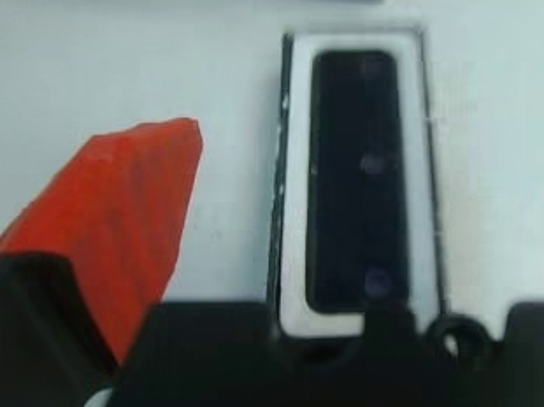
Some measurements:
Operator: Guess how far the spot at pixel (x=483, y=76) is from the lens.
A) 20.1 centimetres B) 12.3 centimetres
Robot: A) 20.1 centimetres
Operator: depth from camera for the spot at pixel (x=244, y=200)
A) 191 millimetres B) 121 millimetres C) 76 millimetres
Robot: A) 191 millimetres
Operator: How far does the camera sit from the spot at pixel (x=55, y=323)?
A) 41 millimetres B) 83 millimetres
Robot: B) 83 millimetres
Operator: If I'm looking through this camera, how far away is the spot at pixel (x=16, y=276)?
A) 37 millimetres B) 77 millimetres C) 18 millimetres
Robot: B) 77 millimetres
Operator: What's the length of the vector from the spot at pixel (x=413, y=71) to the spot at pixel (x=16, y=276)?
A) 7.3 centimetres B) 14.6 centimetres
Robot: B) 14.6 centimetres
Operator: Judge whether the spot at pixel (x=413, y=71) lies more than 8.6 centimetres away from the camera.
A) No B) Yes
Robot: B) Yes
